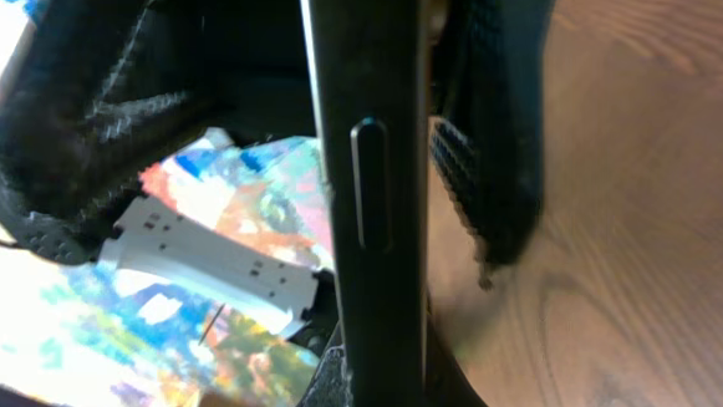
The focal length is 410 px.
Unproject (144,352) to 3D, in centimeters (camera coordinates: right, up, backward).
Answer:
(-74.4, -51.4, -140.7)

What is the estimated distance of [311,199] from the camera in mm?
1048

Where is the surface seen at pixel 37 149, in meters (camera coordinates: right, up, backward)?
(-0.055, 0.009, -0.070)

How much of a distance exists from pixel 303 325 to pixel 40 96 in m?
0.37

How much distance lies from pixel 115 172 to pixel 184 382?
165.5 cm

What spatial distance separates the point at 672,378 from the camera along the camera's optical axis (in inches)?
9.96

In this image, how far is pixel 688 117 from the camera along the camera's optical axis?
0.33 meters

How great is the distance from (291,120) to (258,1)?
0.04m

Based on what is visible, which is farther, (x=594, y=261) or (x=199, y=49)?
(x=594, y=261)

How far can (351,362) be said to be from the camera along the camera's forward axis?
2.53 inches

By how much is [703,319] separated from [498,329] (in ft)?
0.59

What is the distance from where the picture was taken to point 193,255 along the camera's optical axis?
377mm

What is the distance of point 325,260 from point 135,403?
105.0 cm

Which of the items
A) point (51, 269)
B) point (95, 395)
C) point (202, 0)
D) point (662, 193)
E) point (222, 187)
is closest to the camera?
point (202, 0)

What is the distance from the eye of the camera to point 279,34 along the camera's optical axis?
0.405ft

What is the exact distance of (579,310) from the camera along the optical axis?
0.33 m

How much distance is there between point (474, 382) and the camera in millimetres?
397

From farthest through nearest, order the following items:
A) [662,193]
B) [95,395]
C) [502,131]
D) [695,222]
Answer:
[95,395]
[662,193]
[695,222]
[502,131]

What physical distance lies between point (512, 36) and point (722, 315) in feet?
0.94

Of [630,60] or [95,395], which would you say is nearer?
[630,60]

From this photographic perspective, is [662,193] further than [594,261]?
No

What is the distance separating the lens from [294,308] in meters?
0.41

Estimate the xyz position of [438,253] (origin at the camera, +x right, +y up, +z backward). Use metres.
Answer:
(0.110, -0.070, -0.573)
